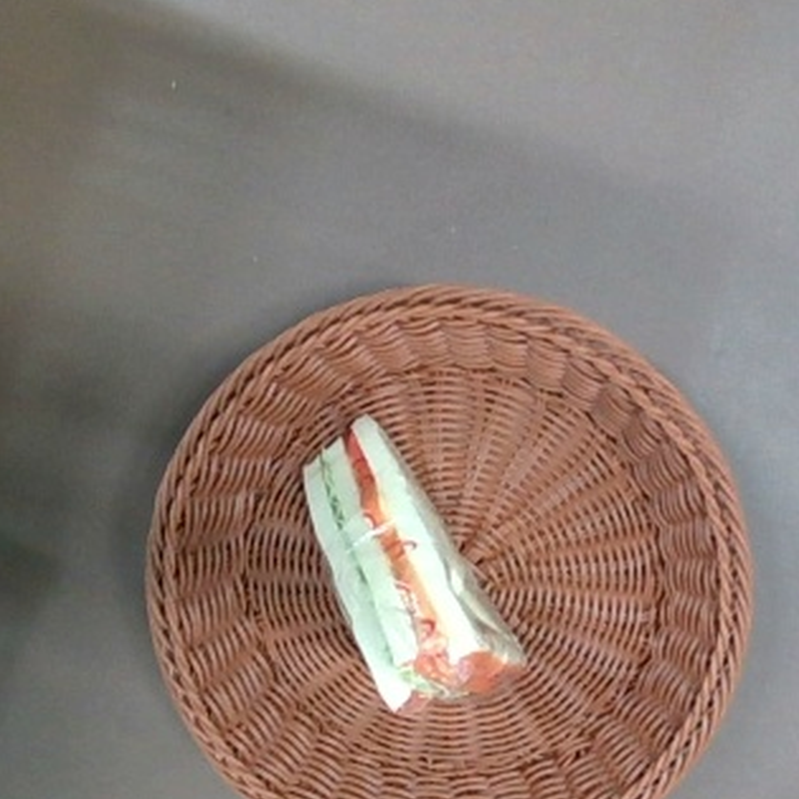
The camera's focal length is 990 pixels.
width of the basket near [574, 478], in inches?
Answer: It measures about 11.5 inches.
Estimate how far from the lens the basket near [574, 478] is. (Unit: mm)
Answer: Maybe 500 millimetres.
